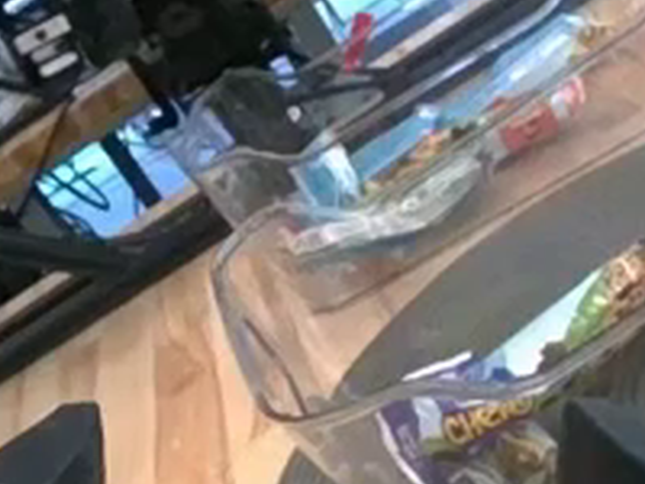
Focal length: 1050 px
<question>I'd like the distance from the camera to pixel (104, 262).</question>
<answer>756 mm</answer>
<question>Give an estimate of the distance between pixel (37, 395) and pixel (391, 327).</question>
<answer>306 mm</answer>
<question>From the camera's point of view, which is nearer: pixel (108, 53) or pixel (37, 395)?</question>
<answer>Pixel (108, 53)</answer>
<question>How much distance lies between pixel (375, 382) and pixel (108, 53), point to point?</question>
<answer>222 mm</answer>
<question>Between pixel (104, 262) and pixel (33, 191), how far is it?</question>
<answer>1116 mm</answer>
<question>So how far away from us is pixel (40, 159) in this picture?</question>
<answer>1774 mm</answer>
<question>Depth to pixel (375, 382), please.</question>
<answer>473 mm</answer>
